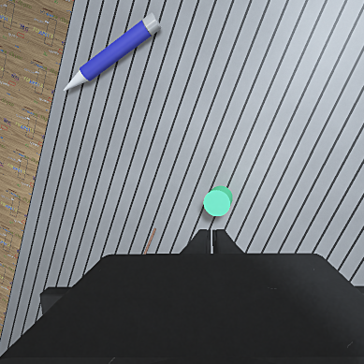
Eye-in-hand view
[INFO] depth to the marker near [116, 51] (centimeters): 29.1
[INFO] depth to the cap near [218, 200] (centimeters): 26.5
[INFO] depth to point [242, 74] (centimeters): 27.1
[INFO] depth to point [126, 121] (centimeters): 31.5
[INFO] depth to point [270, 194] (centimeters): 27.8
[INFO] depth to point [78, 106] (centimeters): 33.0
